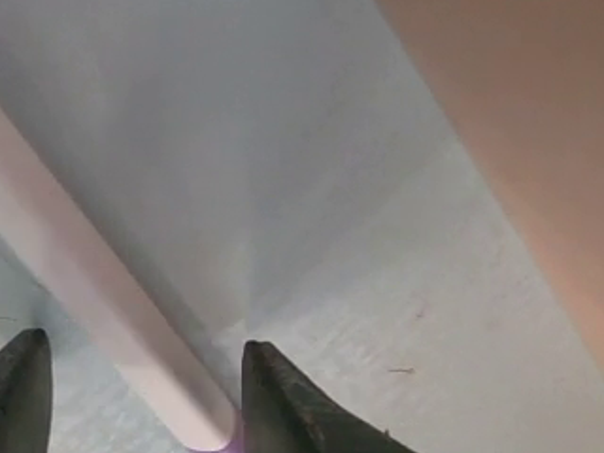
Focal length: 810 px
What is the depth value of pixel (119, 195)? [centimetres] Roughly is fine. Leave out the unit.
14
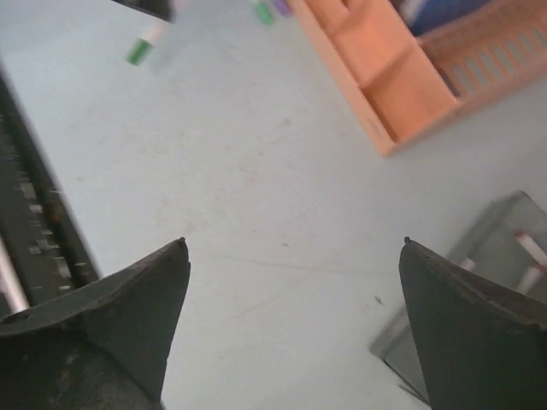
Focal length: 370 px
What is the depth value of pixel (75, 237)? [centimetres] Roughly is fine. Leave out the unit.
42
